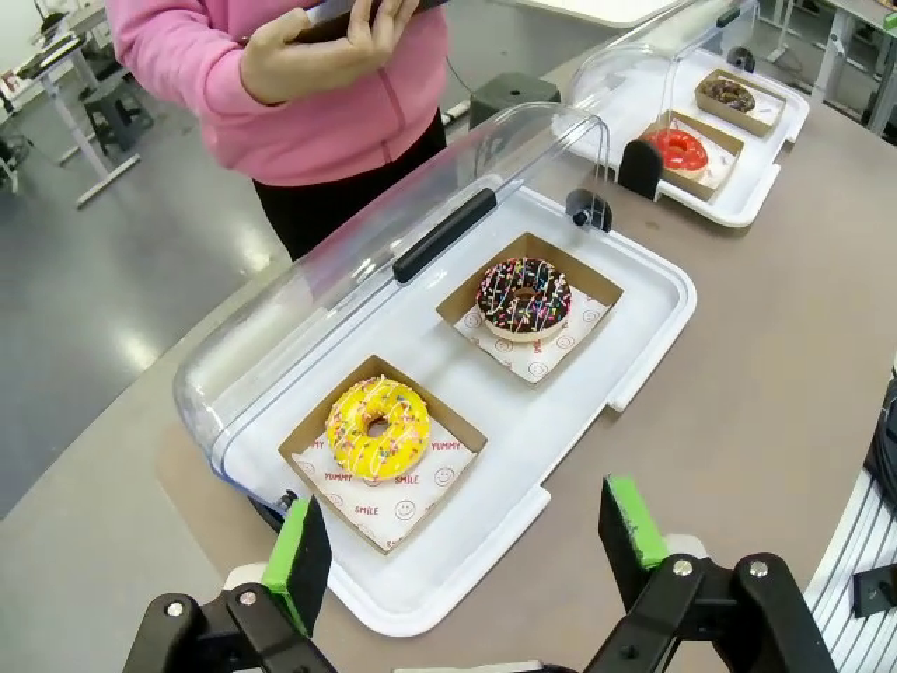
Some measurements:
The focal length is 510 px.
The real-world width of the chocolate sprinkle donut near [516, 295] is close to 9 centimeters.
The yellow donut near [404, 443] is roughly 9 centimeters across.
